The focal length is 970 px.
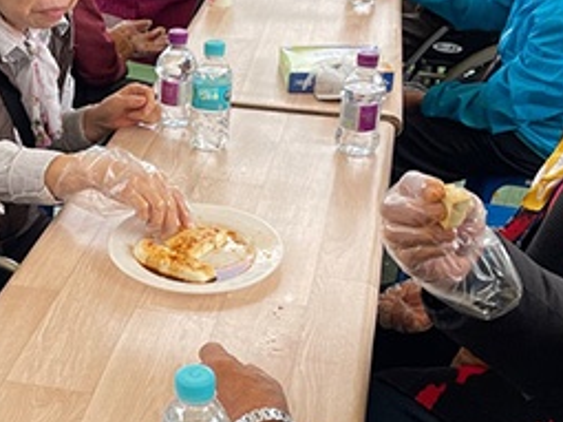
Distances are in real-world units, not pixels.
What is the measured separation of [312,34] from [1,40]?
1.14 m

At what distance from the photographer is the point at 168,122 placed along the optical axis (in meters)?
2.28

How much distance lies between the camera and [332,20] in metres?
3.10

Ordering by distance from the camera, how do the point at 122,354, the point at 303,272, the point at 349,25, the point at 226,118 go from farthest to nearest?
the point at 349,25 > the point at 226,118 > the point at 303,272 > the point at 122,354

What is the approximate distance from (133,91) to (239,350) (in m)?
0.96

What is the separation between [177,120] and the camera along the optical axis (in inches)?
90.0

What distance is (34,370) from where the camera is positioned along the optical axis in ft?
4.62

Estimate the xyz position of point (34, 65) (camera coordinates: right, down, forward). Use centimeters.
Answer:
(-58, -34, 223)

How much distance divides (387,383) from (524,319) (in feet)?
1.42

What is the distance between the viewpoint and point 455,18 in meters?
3.67

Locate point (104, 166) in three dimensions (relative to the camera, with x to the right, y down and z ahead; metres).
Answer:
(-0.34, -0.08, 1.85)

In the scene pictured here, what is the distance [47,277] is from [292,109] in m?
0.96

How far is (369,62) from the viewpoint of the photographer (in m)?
2.34

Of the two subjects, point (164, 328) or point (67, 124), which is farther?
point (67, 124)

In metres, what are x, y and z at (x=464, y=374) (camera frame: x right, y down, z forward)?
(0.33, 0.30, 1.92)

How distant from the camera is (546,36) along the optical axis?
8.87 ft

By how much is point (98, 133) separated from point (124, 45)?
1.16 metres

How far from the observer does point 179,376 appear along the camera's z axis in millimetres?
1117

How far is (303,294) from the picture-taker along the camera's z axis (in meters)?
1.66

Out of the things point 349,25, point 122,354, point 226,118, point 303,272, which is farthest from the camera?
point 349,25

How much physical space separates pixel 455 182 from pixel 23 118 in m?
1.72

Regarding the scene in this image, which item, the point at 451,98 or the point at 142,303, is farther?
the point at 451,98

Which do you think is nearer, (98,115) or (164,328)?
(164,328)
